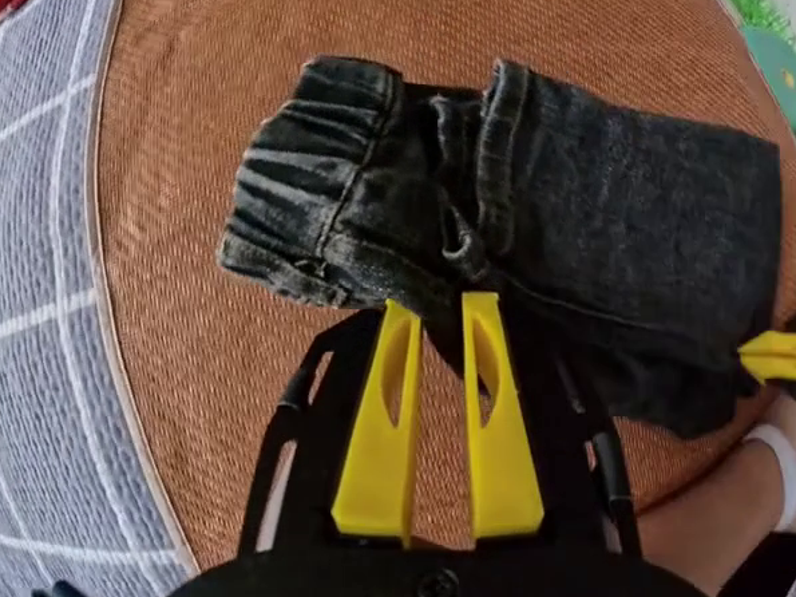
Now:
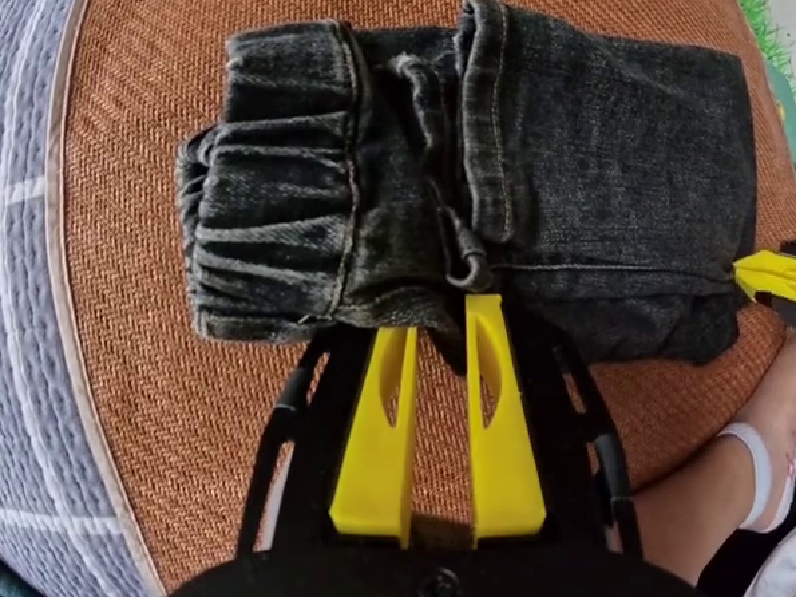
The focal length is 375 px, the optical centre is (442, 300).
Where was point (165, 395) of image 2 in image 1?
[208, 450]
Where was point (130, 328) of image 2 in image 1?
[176, 400]
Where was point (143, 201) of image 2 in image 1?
[173, 302]
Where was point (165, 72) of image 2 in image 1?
[172, 197]
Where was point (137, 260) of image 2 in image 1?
[175, 348]
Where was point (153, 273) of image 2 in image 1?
[188, 357]
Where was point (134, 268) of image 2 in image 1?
[173, 354]
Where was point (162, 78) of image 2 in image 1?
[170, 202]
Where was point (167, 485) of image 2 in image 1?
[215, 521]
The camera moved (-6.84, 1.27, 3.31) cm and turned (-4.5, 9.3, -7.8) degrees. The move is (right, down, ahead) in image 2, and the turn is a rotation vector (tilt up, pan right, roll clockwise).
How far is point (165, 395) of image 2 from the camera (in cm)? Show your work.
Match in image 1: (208, 450)
Lens distortion: too large to triangulate
Depth by eye ≈ 20.0 cm
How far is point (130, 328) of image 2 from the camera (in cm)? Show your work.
Match in image 1: (176, 400)
Lens distortion: too large to triangulate
Depth by eye ≈ 19.2 cm
